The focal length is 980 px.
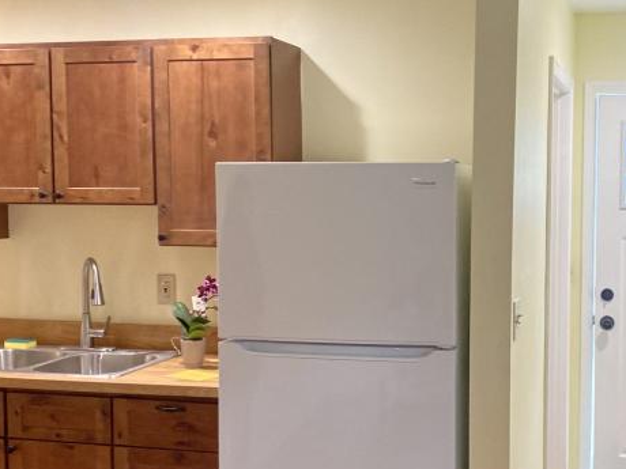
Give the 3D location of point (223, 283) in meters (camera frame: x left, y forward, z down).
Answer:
(0.26, 2.98, 0.15)

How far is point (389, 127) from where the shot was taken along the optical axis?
361cm

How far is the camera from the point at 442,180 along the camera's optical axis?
270cm

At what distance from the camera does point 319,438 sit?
9.35ft

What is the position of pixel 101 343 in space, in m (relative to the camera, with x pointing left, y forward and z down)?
(0.82, 3.97, 0.43)

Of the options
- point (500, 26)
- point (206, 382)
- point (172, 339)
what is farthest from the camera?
point (172, 339)

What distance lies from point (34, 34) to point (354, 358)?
2016 mm

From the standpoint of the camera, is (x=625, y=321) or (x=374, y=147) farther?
(x=625, y=321)

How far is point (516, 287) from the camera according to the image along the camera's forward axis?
2.82m

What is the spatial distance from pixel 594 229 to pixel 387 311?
1.98m

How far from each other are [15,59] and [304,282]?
155 cm

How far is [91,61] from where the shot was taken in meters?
3.63

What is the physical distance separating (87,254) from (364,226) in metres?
1.61

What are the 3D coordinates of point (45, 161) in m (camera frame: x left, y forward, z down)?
(0.95, 3.71, -0.26)

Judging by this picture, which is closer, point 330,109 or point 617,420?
point 330,109

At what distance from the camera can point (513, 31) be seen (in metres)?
2.67

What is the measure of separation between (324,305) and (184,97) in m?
1.06

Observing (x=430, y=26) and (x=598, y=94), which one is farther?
(x=598, y=94)

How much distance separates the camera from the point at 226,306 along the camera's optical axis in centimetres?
297

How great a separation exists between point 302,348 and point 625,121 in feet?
7.22

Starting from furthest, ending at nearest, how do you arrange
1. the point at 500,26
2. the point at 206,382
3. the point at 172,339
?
the point at 172,339
the point at 206,382
the point at 500,26

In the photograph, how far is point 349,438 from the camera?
282 centimetres

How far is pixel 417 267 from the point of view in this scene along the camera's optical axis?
8.98 ft
